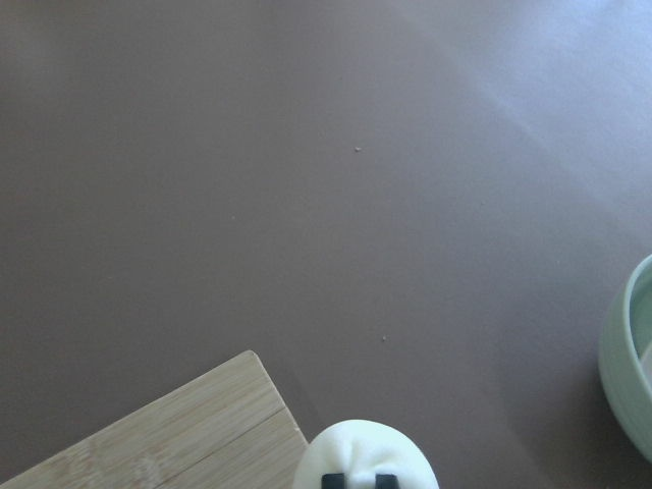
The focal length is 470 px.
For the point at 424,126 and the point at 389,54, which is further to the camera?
the point at 389,54

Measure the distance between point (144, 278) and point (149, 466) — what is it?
0.334 feet

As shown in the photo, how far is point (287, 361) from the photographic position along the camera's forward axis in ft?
0.82

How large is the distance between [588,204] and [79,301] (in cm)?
34.2

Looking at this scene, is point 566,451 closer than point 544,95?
Yes

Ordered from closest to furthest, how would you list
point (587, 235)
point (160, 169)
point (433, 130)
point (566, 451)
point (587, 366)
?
point (566, 451), point (587, 366), point (160, 169), point (587, 235), point (433, 130)

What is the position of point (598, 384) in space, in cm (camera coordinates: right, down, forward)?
(15.5, 7.8, 27.0)

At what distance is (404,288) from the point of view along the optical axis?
28.5cm

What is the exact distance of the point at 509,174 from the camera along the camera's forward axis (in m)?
0.35

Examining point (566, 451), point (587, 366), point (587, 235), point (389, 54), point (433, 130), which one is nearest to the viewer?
point (566, 451)

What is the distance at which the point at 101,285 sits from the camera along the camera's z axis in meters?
0.26

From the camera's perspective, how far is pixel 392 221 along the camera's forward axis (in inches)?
12.28

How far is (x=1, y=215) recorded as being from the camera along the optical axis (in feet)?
0.89

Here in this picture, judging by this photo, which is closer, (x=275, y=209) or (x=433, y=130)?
(x=275, y=209)

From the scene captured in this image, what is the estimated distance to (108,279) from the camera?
0.26 meters

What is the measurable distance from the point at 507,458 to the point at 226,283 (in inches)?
6.86

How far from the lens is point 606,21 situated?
1.654 feet

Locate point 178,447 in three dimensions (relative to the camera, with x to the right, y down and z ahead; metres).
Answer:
(-0.064, 0.087, 0.204)

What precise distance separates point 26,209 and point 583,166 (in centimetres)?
38.9

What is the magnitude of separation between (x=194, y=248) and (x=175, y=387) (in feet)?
0.27

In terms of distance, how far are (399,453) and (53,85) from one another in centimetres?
33.1

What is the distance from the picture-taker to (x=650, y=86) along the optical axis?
1.468 feet

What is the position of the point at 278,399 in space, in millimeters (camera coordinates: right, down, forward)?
(-22, 72, 222)
